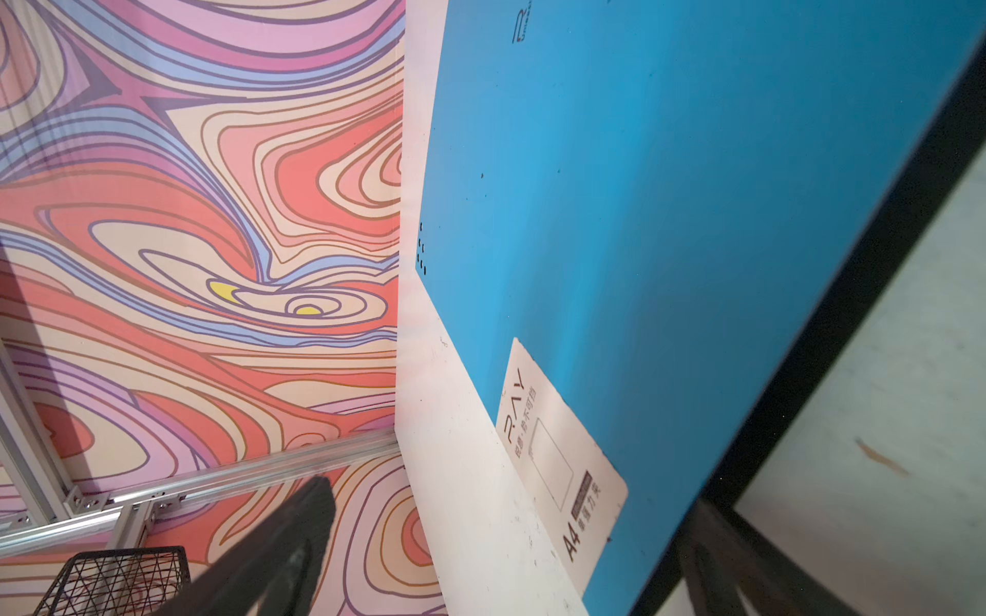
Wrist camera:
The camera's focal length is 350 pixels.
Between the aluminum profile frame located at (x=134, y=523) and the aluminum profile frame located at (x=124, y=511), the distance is 3 cm.
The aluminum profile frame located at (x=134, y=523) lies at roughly 48 cm from the camera.
